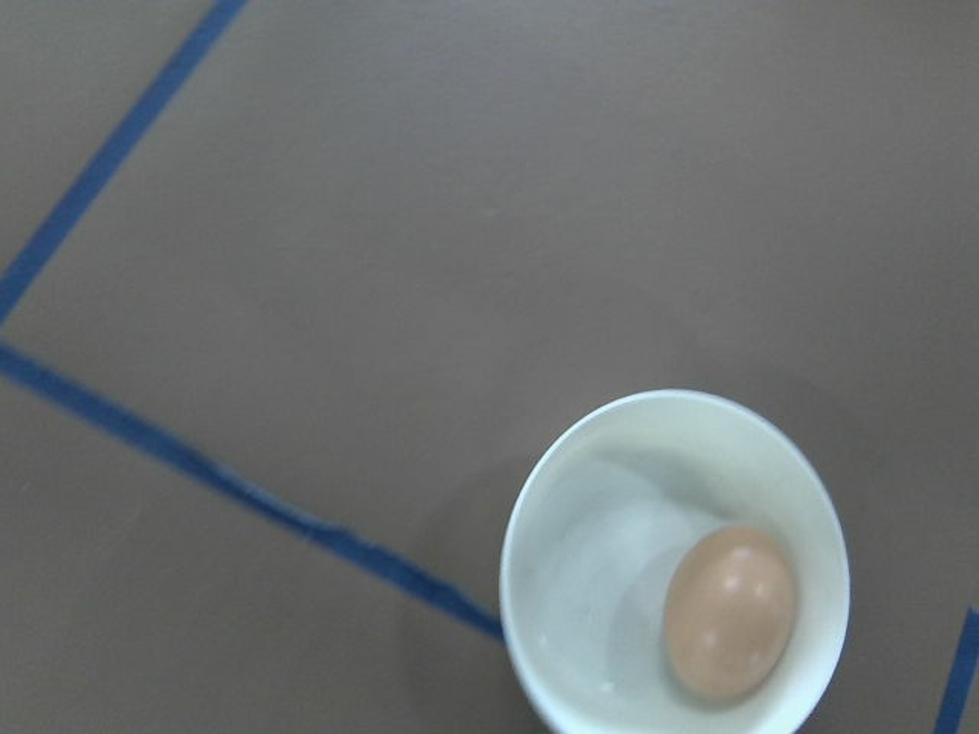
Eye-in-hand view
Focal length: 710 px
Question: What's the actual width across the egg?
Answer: 4.3 cm

